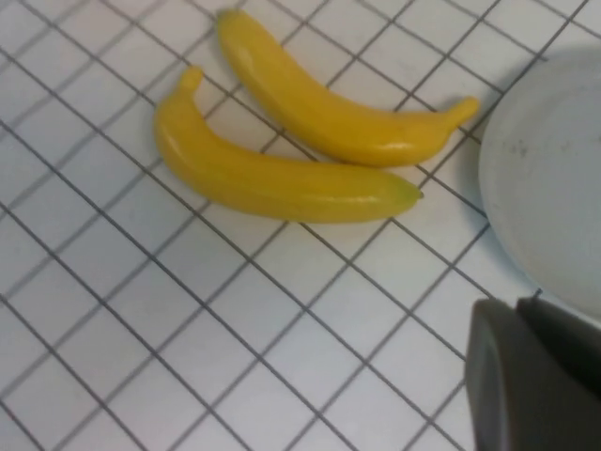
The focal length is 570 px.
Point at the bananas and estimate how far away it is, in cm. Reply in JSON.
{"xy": [273, 173], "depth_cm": 33.6}
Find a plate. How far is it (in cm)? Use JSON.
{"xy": [554, 188], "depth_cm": 35.9}
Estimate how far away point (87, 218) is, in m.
0.367
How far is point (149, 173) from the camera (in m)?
0.376
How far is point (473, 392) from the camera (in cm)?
11.3
